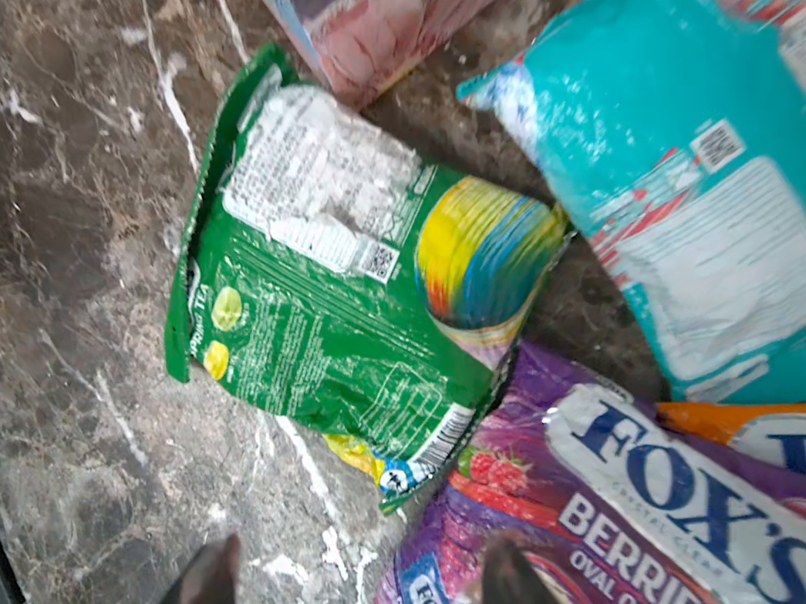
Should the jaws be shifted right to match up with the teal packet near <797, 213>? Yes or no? Yes.
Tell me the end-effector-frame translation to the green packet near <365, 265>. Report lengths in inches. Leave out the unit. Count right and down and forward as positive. [0.1, -0.3, 4.2]
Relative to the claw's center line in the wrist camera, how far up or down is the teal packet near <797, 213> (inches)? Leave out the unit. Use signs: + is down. -1.1
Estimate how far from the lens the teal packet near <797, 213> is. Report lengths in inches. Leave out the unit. 6.7
